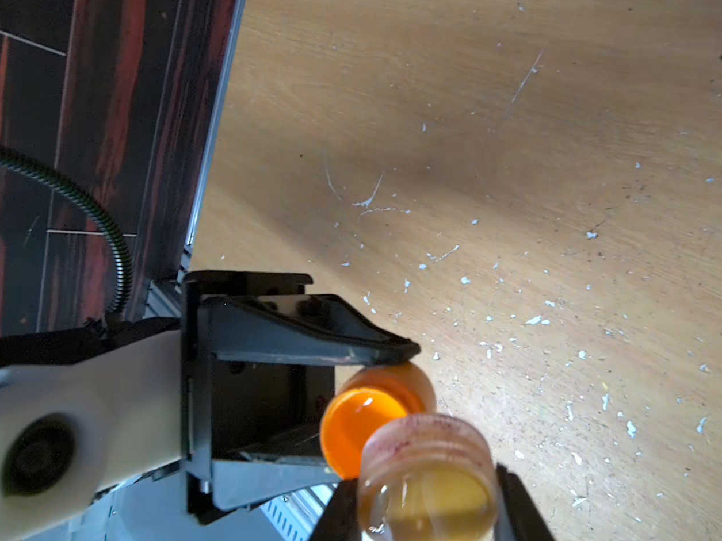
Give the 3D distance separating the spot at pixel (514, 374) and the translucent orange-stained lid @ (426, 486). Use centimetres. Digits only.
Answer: 28.1
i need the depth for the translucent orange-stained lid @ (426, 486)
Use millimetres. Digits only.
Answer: 77
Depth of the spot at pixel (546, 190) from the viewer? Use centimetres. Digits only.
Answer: 30.5
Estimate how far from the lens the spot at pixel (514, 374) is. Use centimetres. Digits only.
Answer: 32.5
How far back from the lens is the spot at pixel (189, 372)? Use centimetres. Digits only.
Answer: 17.8
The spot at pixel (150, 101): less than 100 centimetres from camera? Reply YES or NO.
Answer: YES
